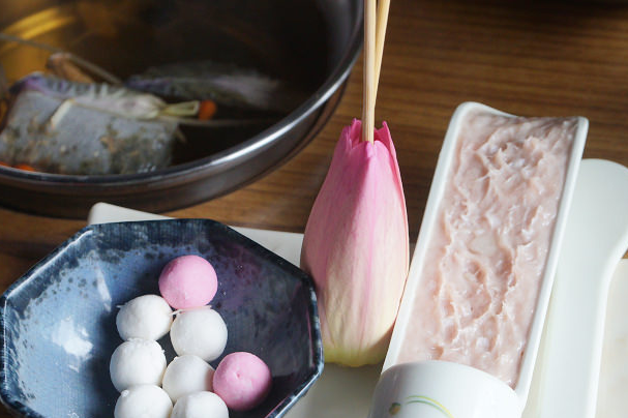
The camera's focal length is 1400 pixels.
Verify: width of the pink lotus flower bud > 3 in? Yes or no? No
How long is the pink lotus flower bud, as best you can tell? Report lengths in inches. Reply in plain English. I'd say 3.2 in.
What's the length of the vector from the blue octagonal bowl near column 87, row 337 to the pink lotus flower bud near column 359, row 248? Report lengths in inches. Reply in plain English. Looks like 4.1 in.
